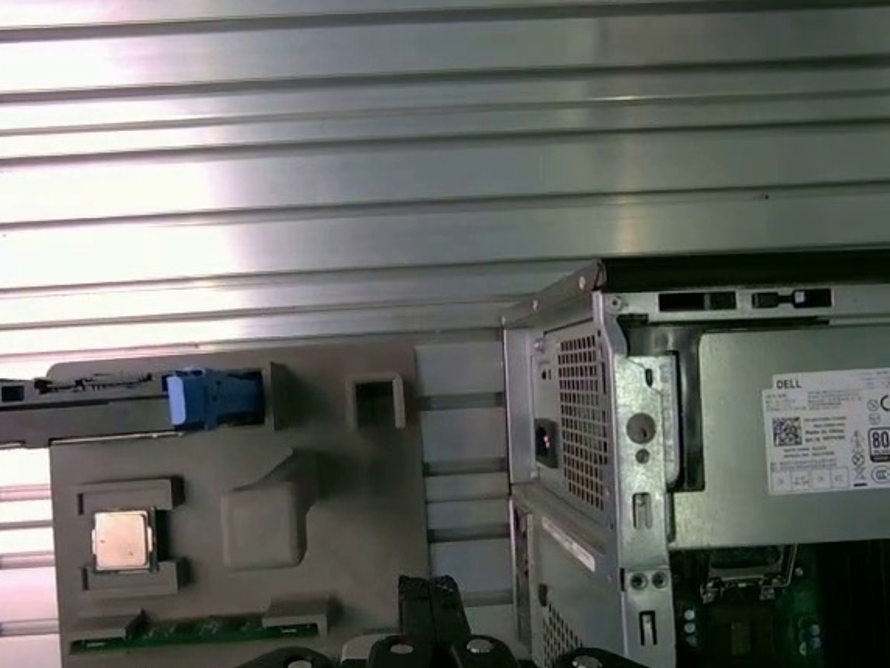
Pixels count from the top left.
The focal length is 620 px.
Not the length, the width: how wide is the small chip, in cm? 3.4
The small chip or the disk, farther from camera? small chip
